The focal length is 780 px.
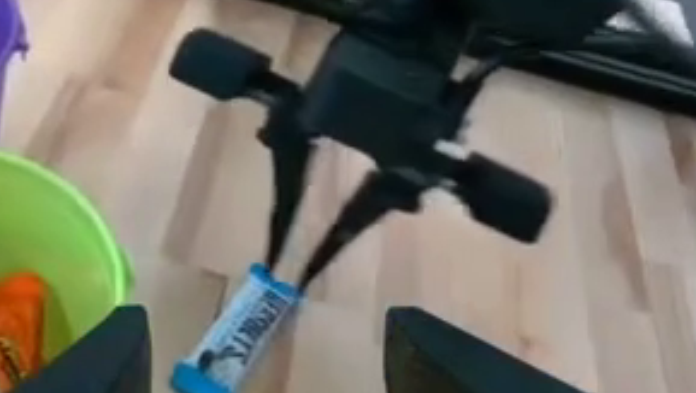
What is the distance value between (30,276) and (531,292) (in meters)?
0.311

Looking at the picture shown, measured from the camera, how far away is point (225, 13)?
0.617m

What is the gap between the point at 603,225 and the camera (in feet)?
1.909

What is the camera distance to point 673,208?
24.28 inches

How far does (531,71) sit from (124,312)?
61.9 centimetres

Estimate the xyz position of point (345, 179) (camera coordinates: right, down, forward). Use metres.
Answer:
(-0.004, -0.011, 0.536)

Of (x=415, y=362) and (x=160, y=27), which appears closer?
(x=415, y=362)

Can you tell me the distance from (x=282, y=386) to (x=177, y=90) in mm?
235

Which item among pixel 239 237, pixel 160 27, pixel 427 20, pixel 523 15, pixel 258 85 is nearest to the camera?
pixel 523 15

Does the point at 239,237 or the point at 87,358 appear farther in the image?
the point at 239,237

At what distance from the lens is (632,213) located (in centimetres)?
59.9

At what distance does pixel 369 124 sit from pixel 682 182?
1.306 feet

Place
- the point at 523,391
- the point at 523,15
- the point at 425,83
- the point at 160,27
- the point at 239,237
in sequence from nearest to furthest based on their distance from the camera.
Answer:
the point at 523,391, the point at 523,15, the point at 425,83, the point at 239,237, the point at 160,27

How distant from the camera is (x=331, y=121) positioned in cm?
32.5

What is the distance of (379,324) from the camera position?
1.520 feet

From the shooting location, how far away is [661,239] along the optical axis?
587 mm

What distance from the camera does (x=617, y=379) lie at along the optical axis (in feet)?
1.607

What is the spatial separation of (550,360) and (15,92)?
1.236 feet

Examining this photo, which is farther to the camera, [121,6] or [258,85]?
[121,6]

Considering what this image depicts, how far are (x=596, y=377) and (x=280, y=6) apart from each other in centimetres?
36.4

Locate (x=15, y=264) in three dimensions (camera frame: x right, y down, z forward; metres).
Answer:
(-0.157, 0.032, 0.348)

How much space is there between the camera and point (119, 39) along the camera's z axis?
0.562m

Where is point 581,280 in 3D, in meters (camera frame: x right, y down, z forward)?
(0.146, 0.054, 0.538)
